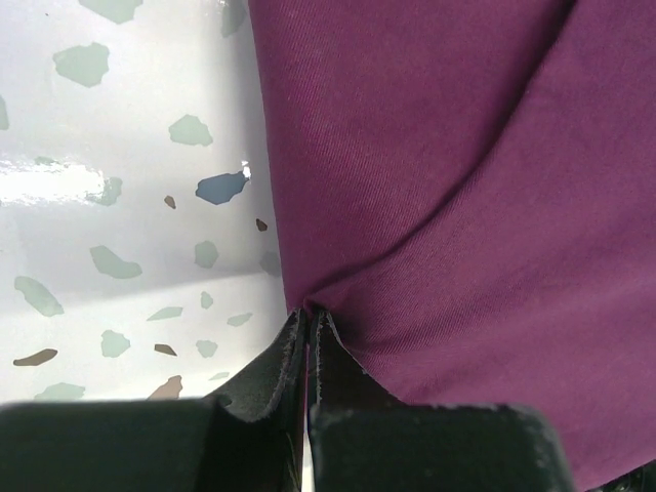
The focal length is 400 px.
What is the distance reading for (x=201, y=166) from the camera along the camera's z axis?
137mm

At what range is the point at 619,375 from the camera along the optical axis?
0.207 meters

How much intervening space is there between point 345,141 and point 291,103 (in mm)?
20

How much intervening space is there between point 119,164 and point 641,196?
207 millimetres

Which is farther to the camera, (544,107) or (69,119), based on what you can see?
(544,107)

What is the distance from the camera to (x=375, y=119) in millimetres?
125

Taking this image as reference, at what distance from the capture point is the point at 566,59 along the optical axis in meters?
0.142

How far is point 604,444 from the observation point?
0.712 ft

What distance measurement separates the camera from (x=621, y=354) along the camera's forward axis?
0.669ft

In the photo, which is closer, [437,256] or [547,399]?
[437,256]

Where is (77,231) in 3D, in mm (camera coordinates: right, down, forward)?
(-86, -6, 132)

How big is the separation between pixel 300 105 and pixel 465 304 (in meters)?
0.094

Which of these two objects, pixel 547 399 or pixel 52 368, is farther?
pixel 547 399

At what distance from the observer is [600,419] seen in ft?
0.695

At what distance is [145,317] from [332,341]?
89mm

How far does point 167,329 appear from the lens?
16.4 centimetres

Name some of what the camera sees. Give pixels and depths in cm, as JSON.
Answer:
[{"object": "cloth", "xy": [461, 185], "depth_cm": 14.0}]

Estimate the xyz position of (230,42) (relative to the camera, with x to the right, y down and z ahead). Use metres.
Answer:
(-0.032, -0.063, 0.121)
